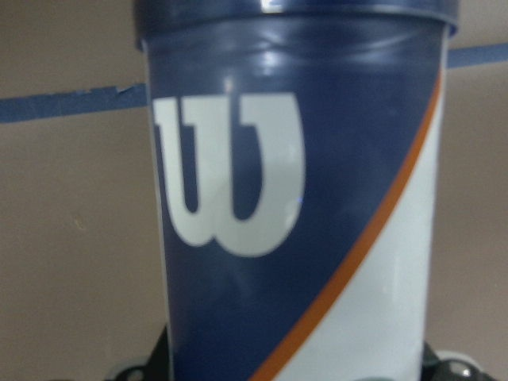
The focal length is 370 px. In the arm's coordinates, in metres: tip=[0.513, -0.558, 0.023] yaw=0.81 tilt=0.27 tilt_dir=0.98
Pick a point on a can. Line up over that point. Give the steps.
Can: pixel (297, 109)
Spot straight below the gripper: (264, 300)
Error right in the image ≈ -0.010 m, after correcting for the viewing angle (in raw pixels, the point is right of the landing spot)
Error up in the image ≈ 0.084 m
Image right, in the arm's axes = (cos(yaw), sin(yaw)) = (cos(0.81), sin(0.81)) = (0.689, 0.724)
Image up, in the arm's axes = (-sin(yaw), cos(yaw)) = (-0.724, 0.689)
Move = error right × image right + error up × image up = -0.010 × (0.689, 0.724) + 0.084 × (-0.724, 0.689) = (-0.068, 0.051) m
Target = tip + move = (0.513, -0.558) + (-0.068, 0.051) = (0.445, -0.507) m
Distance to move = √((-0.068)² + 0.051²) = 0.085 m
Lined up already (within 0.02 m)? 0.085 ≥ 0.02, so no
